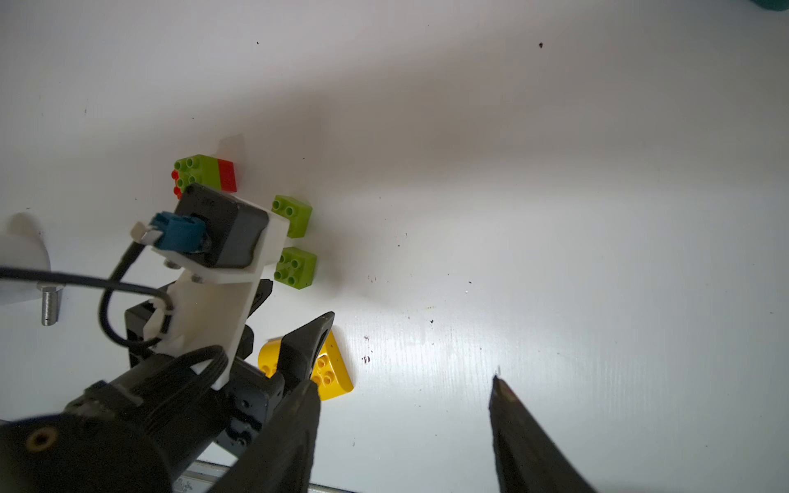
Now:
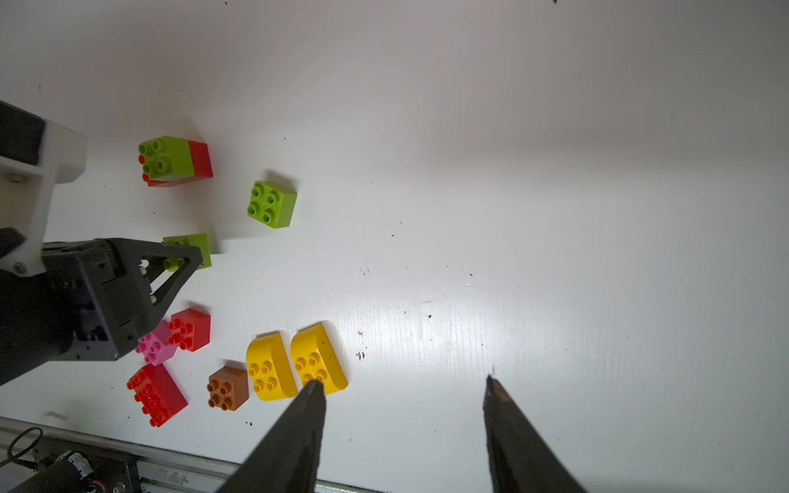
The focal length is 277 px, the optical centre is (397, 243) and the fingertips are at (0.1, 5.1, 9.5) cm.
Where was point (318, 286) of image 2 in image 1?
[328, 292]
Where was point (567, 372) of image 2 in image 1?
[560, 375]
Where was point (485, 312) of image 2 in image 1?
[483, 318]
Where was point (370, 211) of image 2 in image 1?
[378, 223]
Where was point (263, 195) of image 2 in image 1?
[283, 208]
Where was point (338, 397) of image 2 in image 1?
[344, 400]
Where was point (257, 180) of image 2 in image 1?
[277, 194]
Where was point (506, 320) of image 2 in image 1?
[503, 325]
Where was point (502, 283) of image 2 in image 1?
[498, 290]
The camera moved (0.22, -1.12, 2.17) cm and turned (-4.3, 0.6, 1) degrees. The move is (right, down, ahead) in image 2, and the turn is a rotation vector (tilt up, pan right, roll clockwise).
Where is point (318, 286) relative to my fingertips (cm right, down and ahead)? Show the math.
Same point in image 1: (328, 292)
Lens distortion: small
Corrected for the turn = (328, 292) rotated by (4.3, -0.6, -1) degrees = (326, 272)
Shift in y = 272 − 286 = -14 px
Pixels from centre = 272 − 243 = 29 px
Depth = (focal length × move down − pixels from centre × move ahead) ÷ shift = (277 × (-1.12) − 29 × 2.17) ÷ (-14) = (-310.24 − 62.93) ÷ (-14) = -373.17 ÷ (-14) = 26.7 cm
Right of the camera ≈ -7.6 cm
Down from the camera ≈ 3.8 cm
From the fingertips = (right, down, depth) − fingertips = (-7.6, 3.8, 26.7) − (0.1, 5.1, 9.5) = (-7.7, -1.3, 17.2) cm
Between the fingers? no
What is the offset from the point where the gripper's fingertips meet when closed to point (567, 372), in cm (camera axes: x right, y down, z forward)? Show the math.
Same point in image 1: (560, 375)
Lens distortion: small
Corrected for the turn = (560, 375) rotated by (4.3, -0.6, -1) degrees = (553, 347)
Shift in y = 347 − 372 = -25 px
Pixels from centre = 347 − 243 = 104 px
Depth = (focal length × move down − pixels from centre × move ahead) ÷ shift = (277 × (-1.12) − 104 × 2.17) ÷ (-25) = (-310.24 − 225.68) ÷ (-25) = -535.92 ÷ (-25) = 21.4 cm
Right of the camera ≈ 13.1 cm
Down from the camera ≈ 9.3 cm
From the fingertips = (right, down, depth) − fingertips = (13.1, 9.3, 21.4) − (0.1, 5.1, 9.5) = (13.0, 4.2, 11.9) cm
Between the fingers? no
